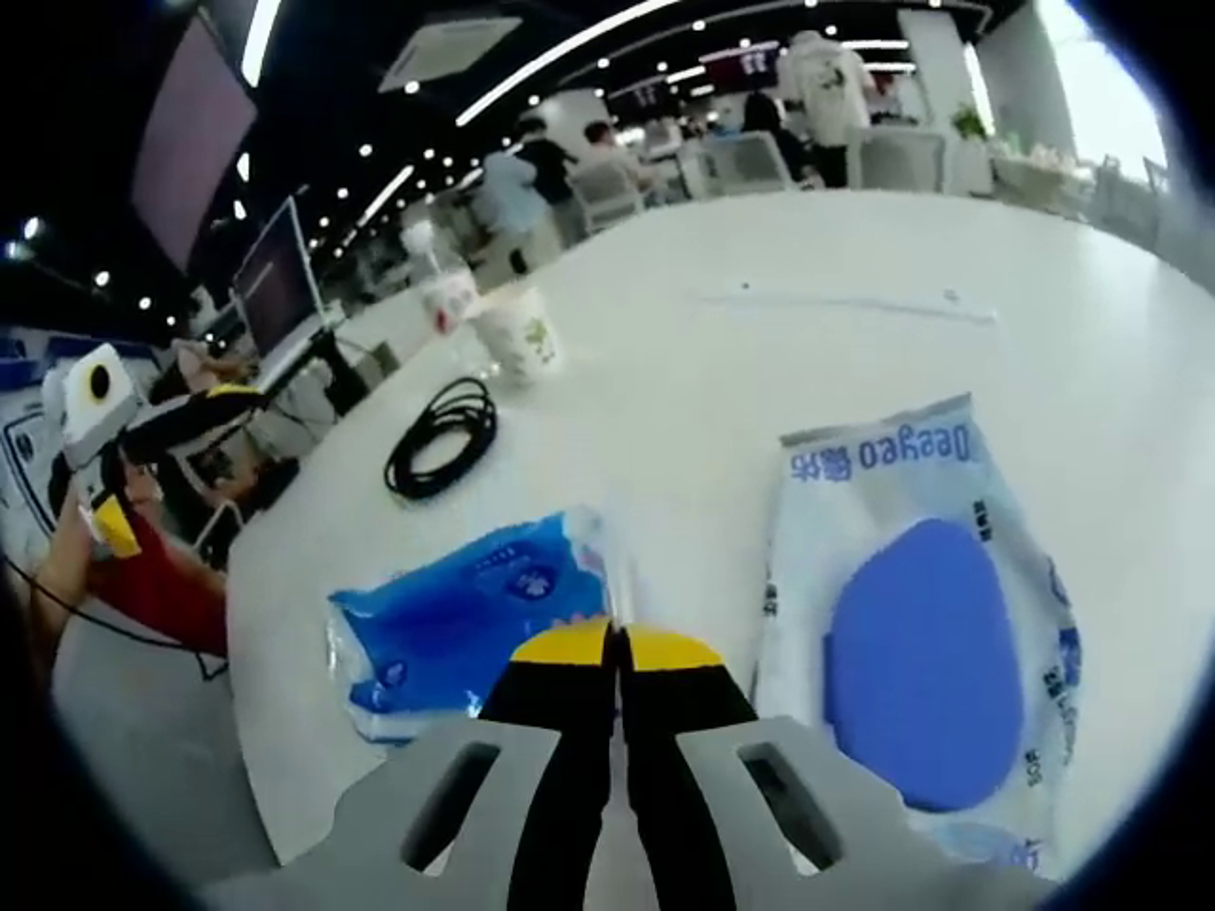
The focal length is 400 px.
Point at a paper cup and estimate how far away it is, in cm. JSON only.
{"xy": [513, 323], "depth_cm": 30.2}
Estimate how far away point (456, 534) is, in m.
0.227
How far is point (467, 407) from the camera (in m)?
0.327
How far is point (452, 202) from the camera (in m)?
3.955
